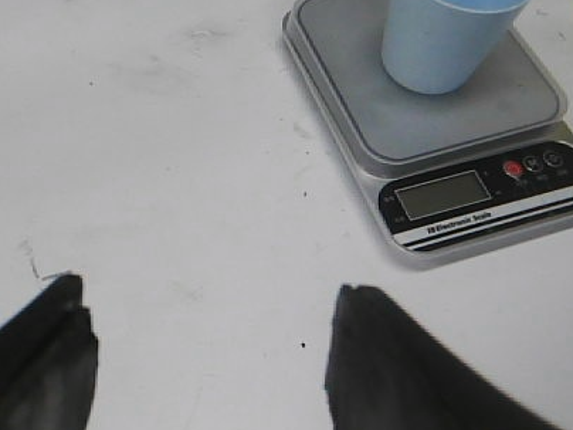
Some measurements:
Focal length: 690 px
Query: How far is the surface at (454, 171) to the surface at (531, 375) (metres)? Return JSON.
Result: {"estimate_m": 0.121}
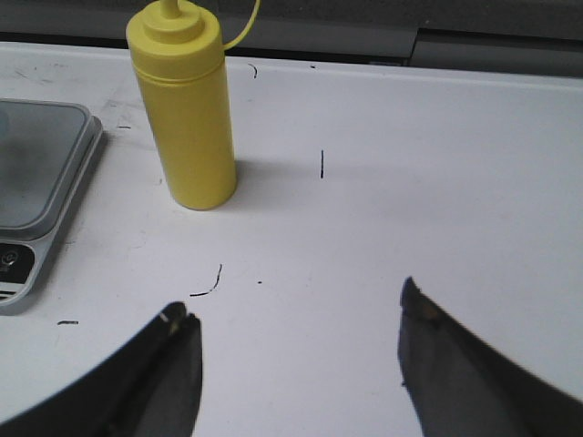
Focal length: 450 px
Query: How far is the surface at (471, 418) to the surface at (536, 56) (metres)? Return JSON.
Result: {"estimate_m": 0.569}
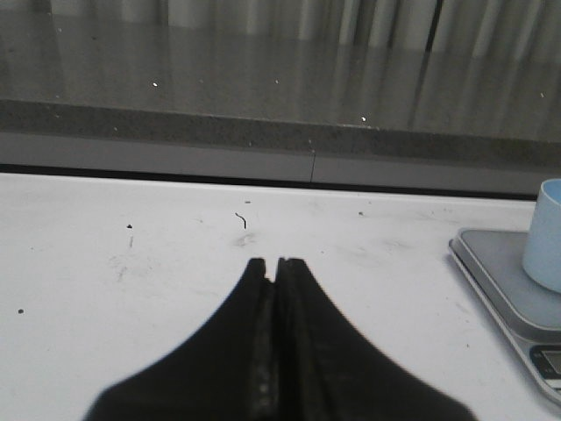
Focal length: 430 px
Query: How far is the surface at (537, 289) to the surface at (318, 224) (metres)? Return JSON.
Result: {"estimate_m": 0.232}
